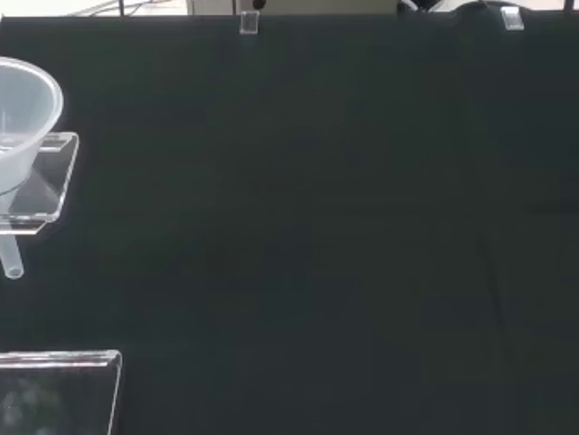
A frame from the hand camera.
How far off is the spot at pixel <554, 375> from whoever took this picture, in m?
0.658m.
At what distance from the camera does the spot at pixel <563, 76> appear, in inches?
37.5in.
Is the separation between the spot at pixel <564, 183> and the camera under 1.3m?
Yes.
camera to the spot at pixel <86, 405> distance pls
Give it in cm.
64.4cm.
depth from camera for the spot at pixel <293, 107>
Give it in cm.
91.7cm.
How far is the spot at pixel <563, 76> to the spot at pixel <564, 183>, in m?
0.169m.
